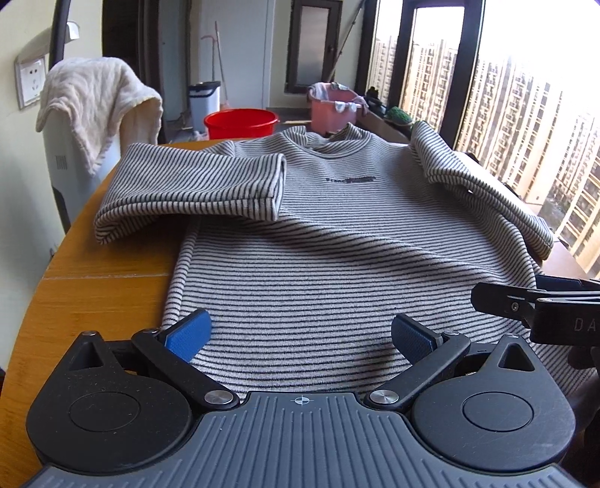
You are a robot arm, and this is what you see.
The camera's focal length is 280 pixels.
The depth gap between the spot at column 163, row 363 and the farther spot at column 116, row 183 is 0.13 meters.
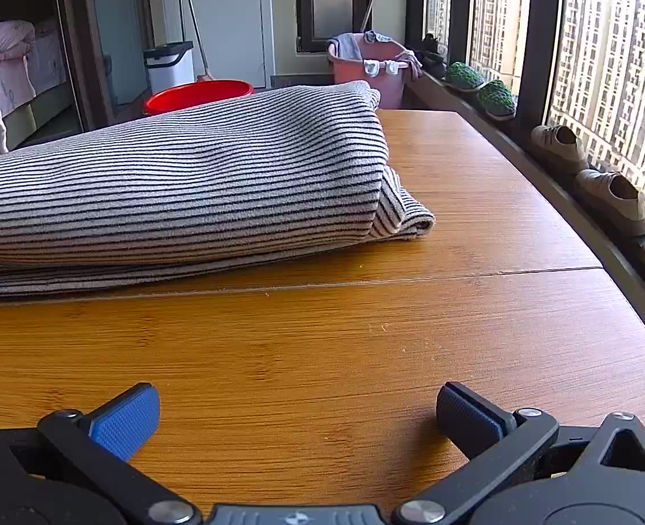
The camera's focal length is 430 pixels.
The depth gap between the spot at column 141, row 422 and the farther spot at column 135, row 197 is 0.07 meters.
